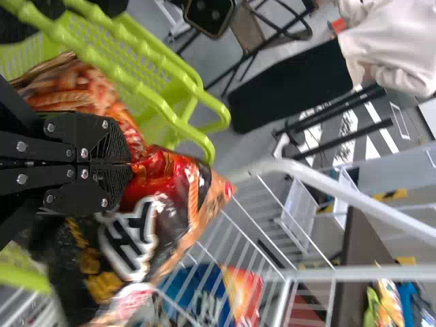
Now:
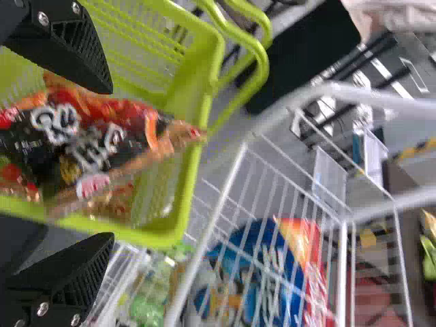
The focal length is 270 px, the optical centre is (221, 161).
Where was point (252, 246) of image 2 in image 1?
[193, 289]
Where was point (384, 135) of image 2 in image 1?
[359, 176]
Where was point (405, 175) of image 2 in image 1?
[367, 223]
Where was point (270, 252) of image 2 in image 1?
[209, 299]
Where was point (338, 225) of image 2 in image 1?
[282, 279]
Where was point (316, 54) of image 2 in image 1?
[309, 89]
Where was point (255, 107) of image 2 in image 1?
[242, 127]
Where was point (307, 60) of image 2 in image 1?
[299, 94]
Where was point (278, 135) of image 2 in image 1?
[259, 158]
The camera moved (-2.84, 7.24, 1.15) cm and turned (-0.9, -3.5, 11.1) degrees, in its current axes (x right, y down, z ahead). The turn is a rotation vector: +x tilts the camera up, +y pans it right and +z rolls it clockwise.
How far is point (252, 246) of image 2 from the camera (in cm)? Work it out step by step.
Same point in image 1: (193, 289)
Lens distortion: small
With the camera's turn undone = (193, 289) rotated by (0.9, 3.5, -11.1) degrees = (234, 285)
Parallax in y = 285 - 246 = 39 px
Pixels from centre = 285 - 161 = 124 px
Depth = (focal length * move down - pixels from centre * move ahead) / parallax = (270 * 7.24 - 124 * 1.15) / 39 = (1954.8 - 142.6) / 39 = 1812.2 / 39 = 46.5 cm
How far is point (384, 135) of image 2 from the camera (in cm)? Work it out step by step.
Same point in image 1: (359, 176)
Lens distortion: small
With the camera's turn undone = (359, 176) rotated by (0.9, 3.5, -11.1) degrees = (380, 143)
Parallax in y = 143 - 135 = 8 px, too small to triangulate
Depth: about 232.3 cm
